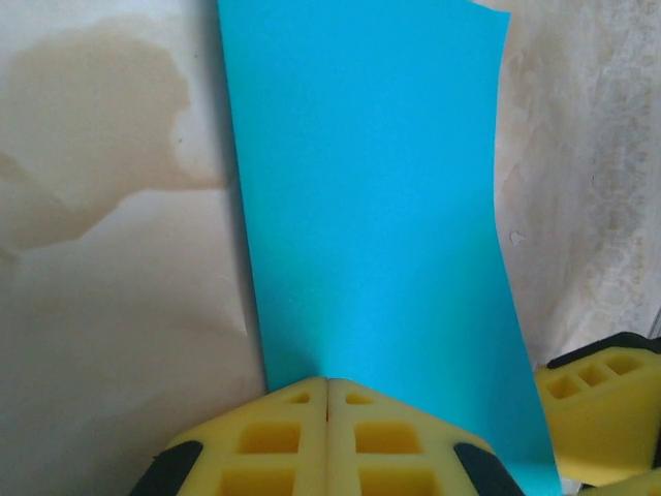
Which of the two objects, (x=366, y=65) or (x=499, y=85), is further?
(x=499, y=85)

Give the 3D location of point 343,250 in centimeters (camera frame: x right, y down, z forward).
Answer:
(0.5, 0.0, 9.6)

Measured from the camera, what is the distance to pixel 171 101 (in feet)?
0.219

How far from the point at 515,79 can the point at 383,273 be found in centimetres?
10.5

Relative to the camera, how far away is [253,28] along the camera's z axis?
7.4 cm

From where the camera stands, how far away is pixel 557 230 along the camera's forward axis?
0.673ft

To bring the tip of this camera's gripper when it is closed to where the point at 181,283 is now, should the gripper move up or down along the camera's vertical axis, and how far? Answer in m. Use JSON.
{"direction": "up", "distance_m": 0.029}

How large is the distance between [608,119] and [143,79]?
0.290 m

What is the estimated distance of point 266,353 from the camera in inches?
3.31

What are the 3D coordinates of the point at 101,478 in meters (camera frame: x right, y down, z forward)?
(-0.036, 0.037, 0.065)

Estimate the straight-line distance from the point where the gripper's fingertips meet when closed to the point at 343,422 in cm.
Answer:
2.3

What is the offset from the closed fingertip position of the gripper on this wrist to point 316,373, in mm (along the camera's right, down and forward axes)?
(-2, -6, 0)

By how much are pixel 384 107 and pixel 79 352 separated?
0.277 ft

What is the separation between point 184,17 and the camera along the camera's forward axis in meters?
0.067

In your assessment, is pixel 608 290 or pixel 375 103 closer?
pixel 375 103

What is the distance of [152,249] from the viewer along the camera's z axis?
6.7 centimetres

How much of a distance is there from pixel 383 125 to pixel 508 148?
3.08 inches

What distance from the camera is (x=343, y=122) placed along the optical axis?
9.3cm

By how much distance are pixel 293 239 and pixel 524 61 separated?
0.442 feet

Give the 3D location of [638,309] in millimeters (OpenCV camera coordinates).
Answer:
(305, 56, 389)

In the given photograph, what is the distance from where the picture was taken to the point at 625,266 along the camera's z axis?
0.329 m

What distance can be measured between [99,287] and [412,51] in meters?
0.094

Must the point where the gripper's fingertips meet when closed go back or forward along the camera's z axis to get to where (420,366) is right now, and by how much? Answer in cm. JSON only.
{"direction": "forward", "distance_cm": 3.0}

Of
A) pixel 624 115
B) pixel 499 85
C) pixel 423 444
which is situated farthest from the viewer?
pixel 624 115

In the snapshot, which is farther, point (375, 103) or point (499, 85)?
point (499, 85)

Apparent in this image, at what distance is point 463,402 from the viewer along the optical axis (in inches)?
5.69

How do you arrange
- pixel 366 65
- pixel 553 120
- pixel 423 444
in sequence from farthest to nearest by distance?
1. pixel 553 120
2. pixel 366 65
3. pixel 423 444
